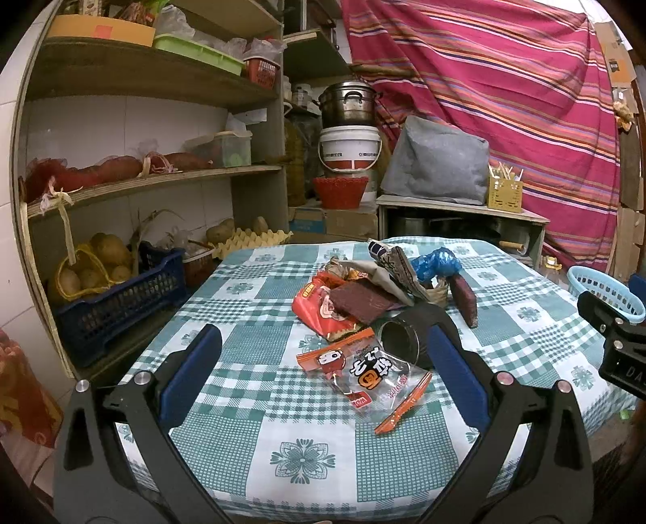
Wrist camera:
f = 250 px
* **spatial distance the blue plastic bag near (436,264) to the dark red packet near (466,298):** 6.4 centimeters.
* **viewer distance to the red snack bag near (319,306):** 31.5 centimeters.
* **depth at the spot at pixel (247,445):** 15.4 centimeters.
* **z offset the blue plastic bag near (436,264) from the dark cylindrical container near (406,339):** 9.1 centimeters.
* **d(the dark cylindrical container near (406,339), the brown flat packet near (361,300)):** 9.5 centimeters.
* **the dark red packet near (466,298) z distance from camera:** 27.2 centimeters.
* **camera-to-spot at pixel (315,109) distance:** 123.1 centimeters.
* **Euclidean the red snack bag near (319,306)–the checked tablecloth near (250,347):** 10.1 centimeters.
